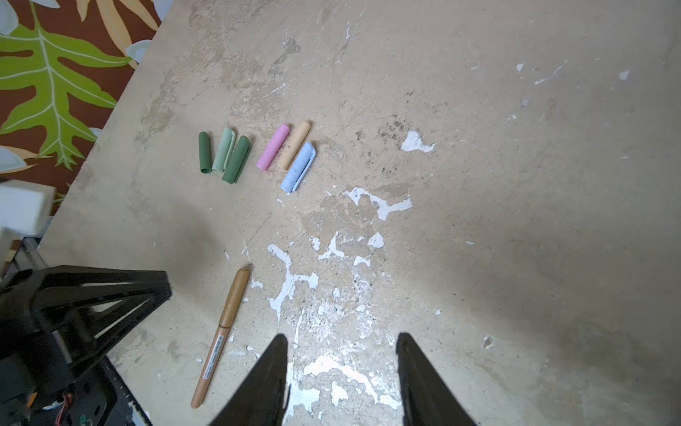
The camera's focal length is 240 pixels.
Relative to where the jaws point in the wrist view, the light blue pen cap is 2.0 centimeters up.
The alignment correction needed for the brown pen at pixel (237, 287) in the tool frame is 10.7 centimeters to the left and 9.5 centimeters down.
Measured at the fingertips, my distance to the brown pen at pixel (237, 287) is 19.6 centimeters.
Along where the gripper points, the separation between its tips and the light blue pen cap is 20.2 centimeters.
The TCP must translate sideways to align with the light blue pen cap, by 3.4 centimeters to the left.
